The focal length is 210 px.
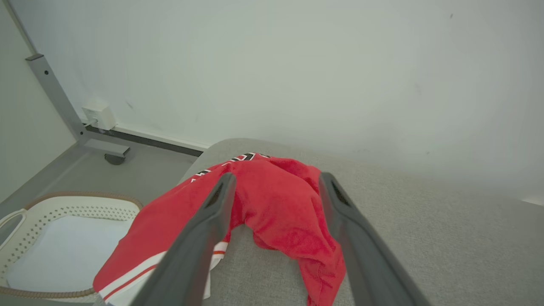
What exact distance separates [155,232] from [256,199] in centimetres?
11.8

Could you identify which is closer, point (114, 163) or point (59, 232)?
point (59, 232)

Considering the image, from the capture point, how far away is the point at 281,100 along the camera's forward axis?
604 mm

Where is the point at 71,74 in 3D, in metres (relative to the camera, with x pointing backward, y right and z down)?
(-0.699, -0.691, -0.257)

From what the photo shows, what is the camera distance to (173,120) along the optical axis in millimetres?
737

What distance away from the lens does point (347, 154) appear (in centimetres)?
67.4

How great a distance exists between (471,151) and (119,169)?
1127mm

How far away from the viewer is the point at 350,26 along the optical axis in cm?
45.3

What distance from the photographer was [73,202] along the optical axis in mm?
511

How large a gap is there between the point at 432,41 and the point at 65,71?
1091mm

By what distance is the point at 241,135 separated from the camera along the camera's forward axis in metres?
0.720

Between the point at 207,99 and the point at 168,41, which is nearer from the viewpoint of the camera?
the point at 168,41

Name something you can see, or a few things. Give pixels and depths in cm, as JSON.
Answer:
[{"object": "white perforated basket", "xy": [64, 210], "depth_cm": 51.6}, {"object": "white box", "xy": [98, 117], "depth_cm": 74.7}, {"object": "grey metal post", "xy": [55, 97], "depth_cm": 60.0}, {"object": "white cloth", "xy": [55, 250], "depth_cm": 47.8}]

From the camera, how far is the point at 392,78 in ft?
1.653

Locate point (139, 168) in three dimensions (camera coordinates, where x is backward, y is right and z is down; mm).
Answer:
(-748, -469, 75)

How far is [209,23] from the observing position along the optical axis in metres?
0.510

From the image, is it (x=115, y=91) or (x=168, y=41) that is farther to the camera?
(x=115, y=91)

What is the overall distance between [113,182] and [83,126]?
0.744 feet
